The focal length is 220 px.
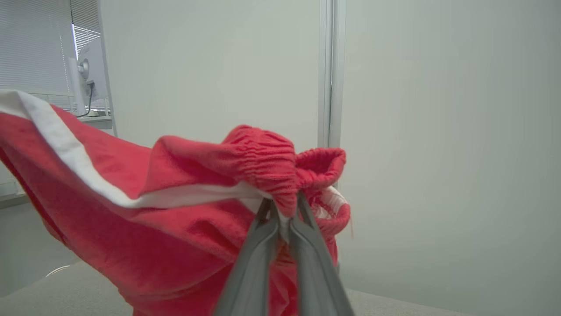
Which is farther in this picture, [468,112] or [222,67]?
[222,67]

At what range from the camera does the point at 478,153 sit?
21.17 inches

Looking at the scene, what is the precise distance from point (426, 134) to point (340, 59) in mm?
318

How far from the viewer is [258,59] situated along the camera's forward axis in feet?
2.37

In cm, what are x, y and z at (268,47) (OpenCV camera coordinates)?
(-3.6, -42.1, 70.0)

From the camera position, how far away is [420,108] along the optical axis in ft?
1.87

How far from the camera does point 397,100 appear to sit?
59.0 cm

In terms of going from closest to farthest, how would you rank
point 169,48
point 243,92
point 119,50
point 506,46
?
point 506,46, point 243,92, point 169,48, point 119,50

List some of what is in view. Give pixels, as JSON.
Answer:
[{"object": "garment", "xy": [175, 219]}]

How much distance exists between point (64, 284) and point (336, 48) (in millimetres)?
912

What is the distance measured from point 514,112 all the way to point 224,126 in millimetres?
846

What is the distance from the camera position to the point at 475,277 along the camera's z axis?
1.936ft

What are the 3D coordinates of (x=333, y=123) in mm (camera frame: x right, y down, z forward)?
(166, -165, 670)

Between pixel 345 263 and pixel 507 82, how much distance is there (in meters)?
0.66

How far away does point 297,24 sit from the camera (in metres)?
0.65

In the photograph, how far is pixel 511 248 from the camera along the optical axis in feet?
1.78

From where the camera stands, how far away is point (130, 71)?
952 mm

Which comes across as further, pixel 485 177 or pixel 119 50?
pixel 119 50
